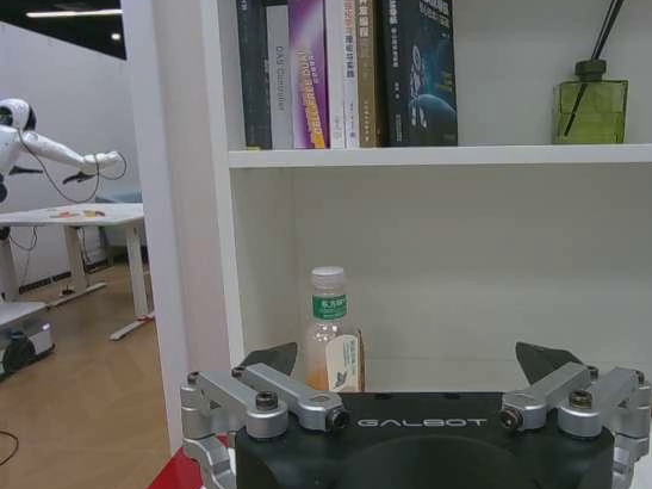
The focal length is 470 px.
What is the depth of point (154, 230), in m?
0.722
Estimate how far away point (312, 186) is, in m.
0.749
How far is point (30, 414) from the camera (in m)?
2.063
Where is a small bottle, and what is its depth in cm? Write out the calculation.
Location: (589, 105)
Endpoints: (554, 101), (626, 101)
Apparent size = 626 − 554 = 72 px
Physical size ≈ 9.5 cm
Distance from the camera = focal length × physical size ÷ apparent size = 470 × 9.5 ÷ 72 = 62.0 cm
